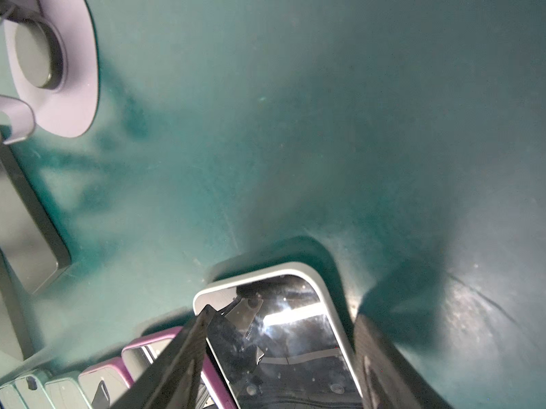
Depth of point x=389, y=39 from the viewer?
approximately 69 millimeters

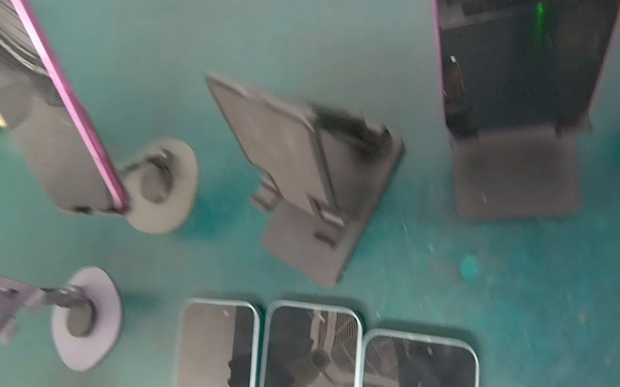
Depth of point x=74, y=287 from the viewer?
approximately 353 millimeters

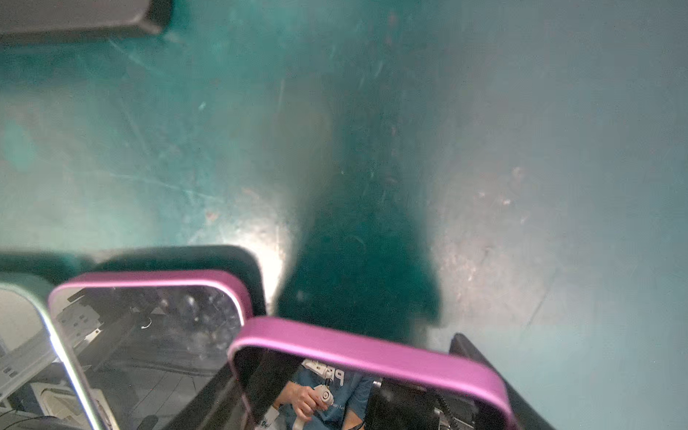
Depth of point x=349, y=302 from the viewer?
approximately 100 millimeters

